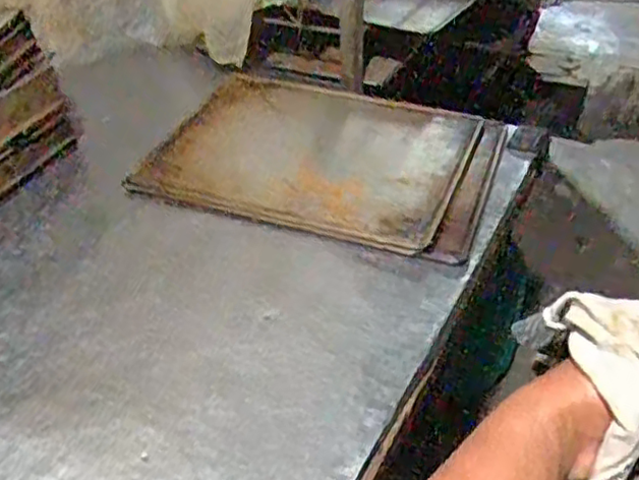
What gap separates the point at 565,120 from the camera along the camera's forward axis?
2718 mm

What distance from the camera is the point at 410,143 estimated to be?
3.368 feet

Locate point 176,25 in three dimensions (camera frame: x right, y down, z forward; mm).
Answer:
(-270, -404, 1258)

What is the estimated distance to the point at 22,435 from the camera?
0.679 meters

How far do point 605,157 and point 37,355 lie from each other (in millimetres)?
2366

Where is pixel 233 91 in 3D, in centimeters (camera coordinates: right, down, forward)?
(-14.6, -25.3, 113.2)

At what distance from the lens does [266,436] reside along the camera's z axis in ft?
2.170

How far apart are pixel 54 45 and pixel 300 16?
1.588ft

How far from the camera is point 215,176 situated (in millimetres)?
978

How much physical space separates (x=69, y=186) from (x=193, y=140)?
19.6 cm

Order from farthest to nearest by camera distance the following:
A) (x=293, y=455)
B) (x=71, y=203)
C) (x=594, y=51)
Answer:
(x=594, y=51) > (x=71, y=203) > (x=293, y=455)

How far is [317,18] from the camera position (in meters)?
1.180

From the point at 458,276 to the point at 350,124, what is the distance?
35.9cm

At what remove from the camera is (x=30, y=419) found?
0.694 metres

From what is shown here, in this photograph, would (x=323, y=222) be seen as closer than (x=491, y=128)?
Yes

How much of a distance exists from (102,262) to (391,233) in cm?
38.5

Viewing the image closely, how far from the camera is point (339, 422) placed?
0.672 meters

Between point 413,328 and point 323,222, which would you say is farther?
point 323,222

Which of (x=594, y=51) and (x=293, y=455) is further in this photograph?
(x=594, y=51)

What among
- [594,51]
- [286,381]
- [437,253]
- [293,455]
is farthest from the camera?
[594,51]

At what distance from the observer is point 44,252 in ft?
3.012

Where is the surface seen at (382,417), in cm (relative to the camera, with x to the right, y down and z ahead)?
(6.4, 18.0, 67.7)

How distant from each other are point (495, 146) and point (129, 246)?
1.864ft
